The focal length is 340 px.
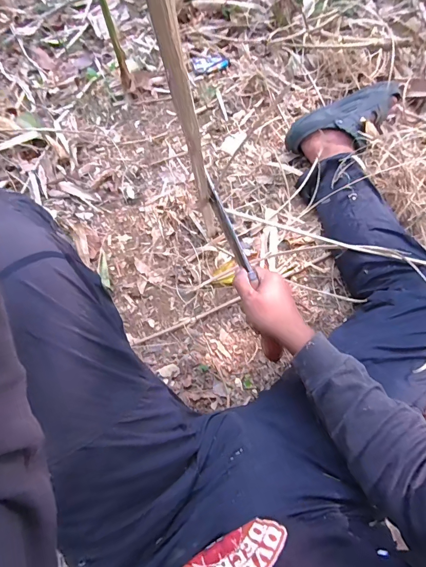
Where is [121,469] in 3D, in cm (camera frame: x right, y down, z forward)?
(-8.2, 16.7, 31.0)

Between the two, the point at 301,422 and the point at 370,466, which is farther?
the point at 301,422

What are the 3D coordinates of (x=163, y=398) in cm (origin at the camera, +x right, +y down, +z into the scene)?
(-5.4, 12.7, 38.0)

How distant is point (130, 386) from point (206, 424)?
0.14m

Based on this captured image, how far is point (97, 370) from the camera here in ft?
0.96

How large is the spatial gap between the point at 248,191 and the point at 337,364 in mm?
450

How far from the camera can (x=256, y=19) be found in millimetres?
948

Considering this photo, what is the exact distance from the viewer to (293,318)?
446 millimetres

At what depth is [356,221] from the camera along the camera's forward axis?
2.098ft

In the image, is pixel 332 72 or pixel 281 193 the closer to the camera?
pixel 281 193

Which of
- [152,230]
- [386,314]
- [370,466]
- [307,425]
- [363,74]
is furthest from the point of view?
[363,74]

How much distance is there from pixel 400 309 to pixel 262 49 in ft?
2.53

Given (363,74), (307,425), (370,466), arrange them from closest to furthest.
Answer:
(370,466), (307,425), (363,74)

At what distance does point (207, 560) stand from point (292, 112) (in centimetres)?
86.1

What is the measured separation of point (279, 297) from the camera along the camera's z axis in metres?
0.46

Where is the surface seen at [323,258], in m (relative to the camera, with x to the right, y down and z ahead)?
(0.225, -0.052, 0.704)

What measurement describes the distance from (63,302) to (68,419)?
9.2 centimetres

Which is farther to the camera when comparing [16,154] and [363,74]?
[363,74]

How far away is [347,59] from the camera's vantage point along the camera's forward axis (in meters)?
0.86

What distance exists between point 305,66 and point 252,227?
0.47 metres

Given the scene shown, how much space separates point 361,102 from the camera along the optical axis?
28.54 inches

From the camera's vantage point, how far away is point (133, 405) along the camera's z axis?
32.7 cm

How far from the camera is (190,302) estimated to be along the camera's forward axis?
0.68m
